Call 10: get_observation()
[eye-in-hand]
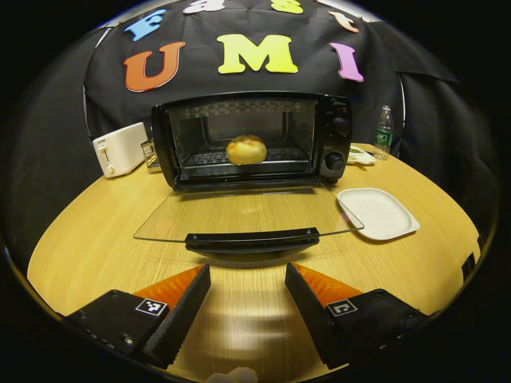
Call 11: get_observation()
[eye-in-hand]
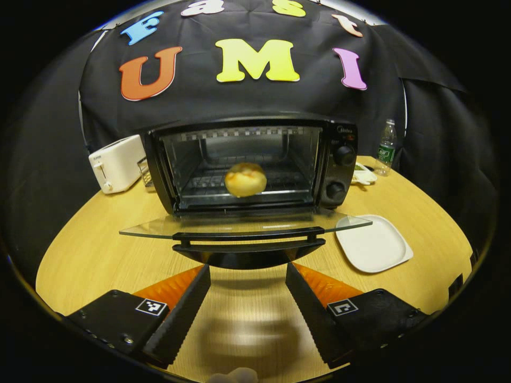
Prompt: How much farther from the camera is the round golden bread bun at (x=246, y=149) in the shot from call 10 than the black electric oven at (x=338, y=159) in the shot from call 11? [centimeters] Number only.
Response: 3.4

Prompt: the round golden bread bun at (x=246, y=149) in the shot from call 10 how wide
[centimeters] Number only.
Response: 6.5

